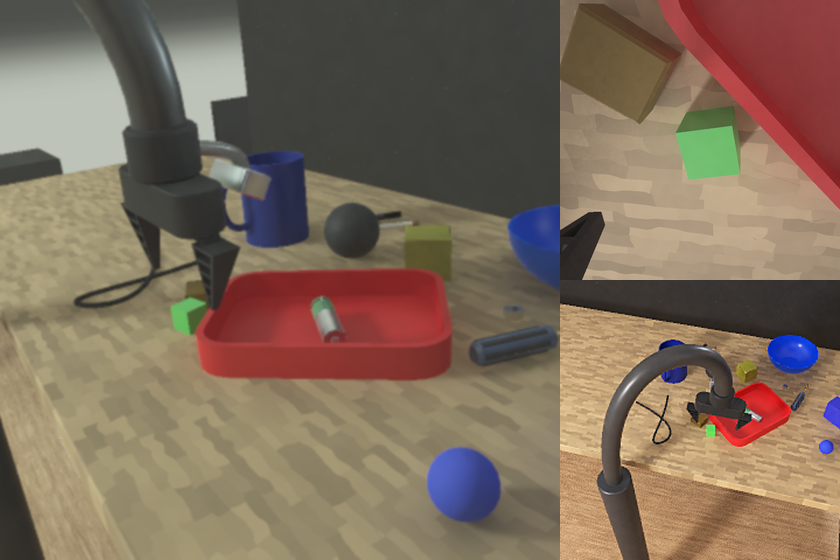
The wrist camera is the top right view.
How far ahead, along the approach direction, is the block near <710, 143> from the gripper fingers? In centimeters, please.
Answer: 2.9 cm
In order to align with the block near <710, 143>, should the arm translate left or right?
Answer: left
